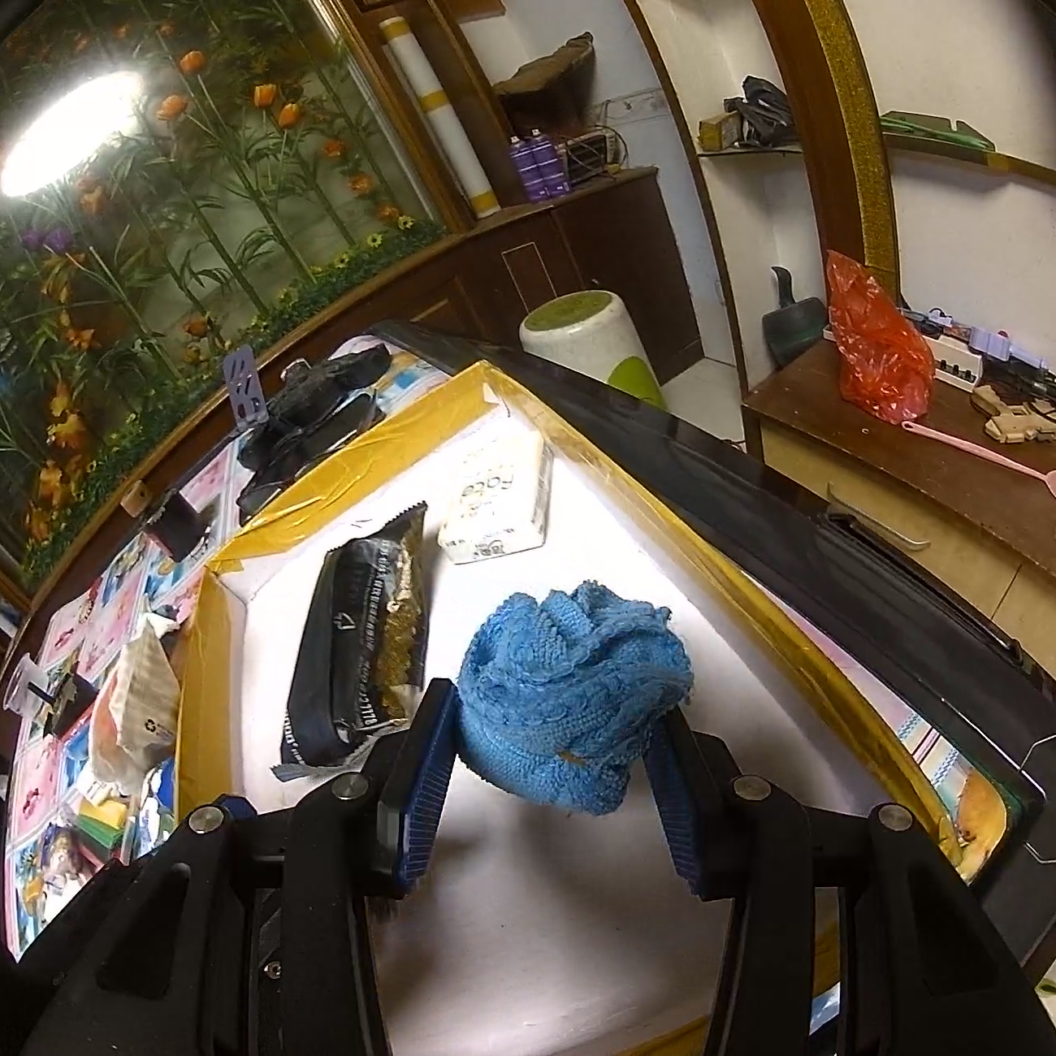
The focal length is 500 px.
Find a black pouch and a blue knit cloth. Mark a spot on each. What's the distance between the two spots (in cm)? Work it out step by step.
Black pouch: pixel (359, 668), depth ≈ 18.3 cm
Blue knit cloth: pixel (567, 683), depth ≈ 10.3 cm
Difference in the image plane ≈ 7.9 cm
Depth difference = 18.3 - 10.3 = 8.0 cm
Distance = √(difference in the image plane² + depth difference²) = √(7.9² + 8.0²) = 11.2 cm
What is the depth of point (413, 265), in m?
1.17
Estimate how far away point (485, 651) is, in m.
0.12
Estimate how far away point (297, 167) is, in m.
0.93
